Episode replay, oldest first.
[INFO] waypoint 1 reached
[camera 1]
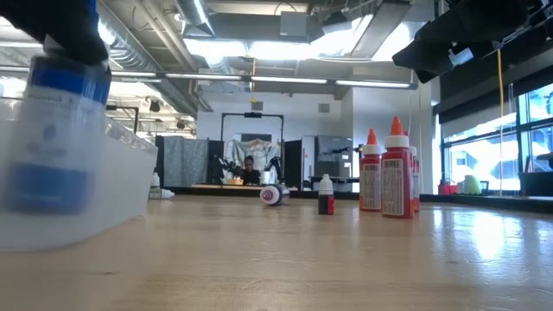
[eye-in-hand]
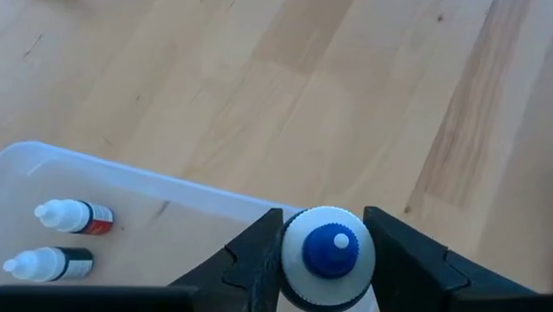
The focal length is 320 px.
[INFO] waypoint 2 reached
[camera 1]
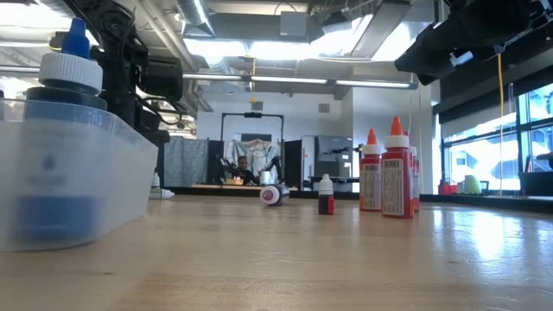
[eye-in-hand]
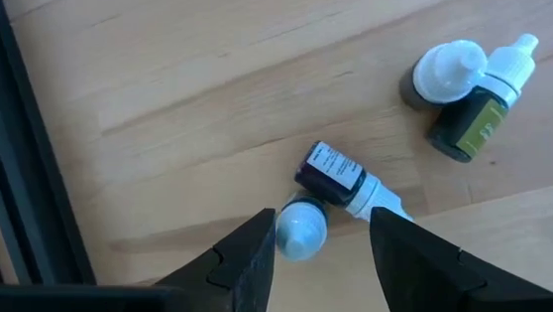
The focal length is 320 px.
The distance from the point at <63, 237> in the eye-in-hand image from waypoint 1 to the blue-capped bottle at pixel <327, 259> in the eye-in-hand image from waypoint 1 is 19.9 cm.
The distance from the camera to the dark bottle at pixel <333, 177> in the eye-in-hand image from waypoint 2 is 11.9 cm.
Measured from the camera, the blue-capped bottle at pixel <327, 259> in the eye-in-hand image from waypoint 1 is 8.2 cm away.
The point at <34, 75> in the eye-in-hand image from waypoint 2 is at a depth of 15.8 cm.
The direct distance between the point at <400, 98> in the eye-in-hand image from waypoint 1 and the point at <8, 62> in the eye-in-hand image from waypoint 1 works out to 29.7 cm.
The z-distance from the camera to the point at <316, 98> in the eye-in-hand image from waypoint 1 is 22.5 cm.
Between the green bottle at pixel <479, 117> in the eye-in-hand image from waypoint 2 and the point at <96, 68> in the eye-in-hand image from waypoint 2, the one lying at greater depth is the point at <96, 68> in the eye-in-hand image from waypoint 2.
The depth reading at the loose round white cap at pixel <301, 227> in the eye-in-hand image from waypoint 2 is 10.8 cm.
